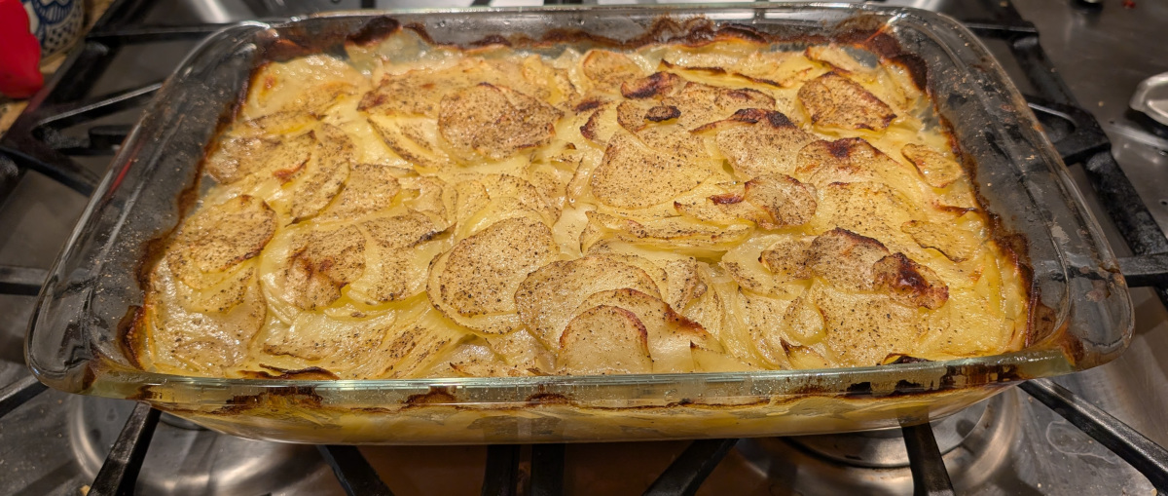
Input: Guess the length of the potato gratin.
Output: roughly 318 millimetres
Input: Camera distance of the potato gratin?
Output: roughly 298 millimetres
